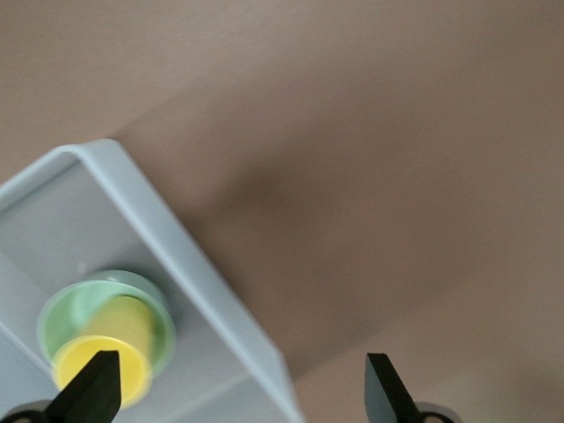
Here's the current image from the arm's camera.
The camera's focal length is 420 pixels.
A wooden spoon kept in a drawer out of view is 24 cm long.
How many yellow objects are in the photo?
One
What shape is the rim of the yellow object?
Round
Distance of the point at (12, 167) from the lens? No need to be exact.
0.38m.
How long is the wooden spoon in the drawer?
24 cm
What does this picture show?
A yellow cup rests in a pale green round container inside a light grey bin on a brown surface, with black gripper fingers at the bottom edge.
